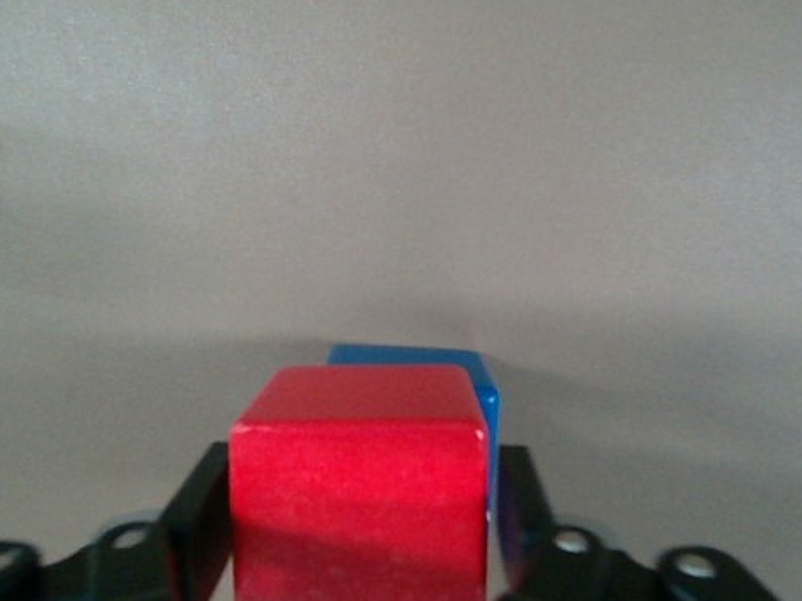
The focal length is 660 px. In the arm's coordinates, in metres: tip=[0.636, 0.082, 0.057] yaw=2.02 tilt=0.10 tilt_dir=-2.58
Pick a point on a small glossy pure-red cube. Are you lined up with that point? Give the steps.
Small glossy pure-red cube: at (360, 501)
Going straight down, the gripper lands at: (374, 479)
Offset right in the picture ≈ -0.001 m
Offset up in the picture ≈ 0.010 m (measured parallel to the ground, though from here the point appears below the landing spot)
Picture right, in the arm's axes = (cos(yaw), sin(yaw)) = (cos(2.02), sin(2.02)) = (-0.434, 0.901)
Picture up, in the arm's axes = (-sin(yaw), cos(yaw)) = (-0.901, -0.434)
Move = offset right * picture right + offset up * picture up = -0.001 * (-0.434, 0.901) + 0.010 * (-0.901, -0.434) = (-0.009, -0.005) m
Target = tip + move = (0.636, 0.082) + (-0.009, -0.005) = (0.627, 0.077) m
Length of the move = sqrt((-0.009)^2 + (-0.005)^2) = 0.010 m
Lined up (within 0.02 m)? 0.010 < 0.02, so yes
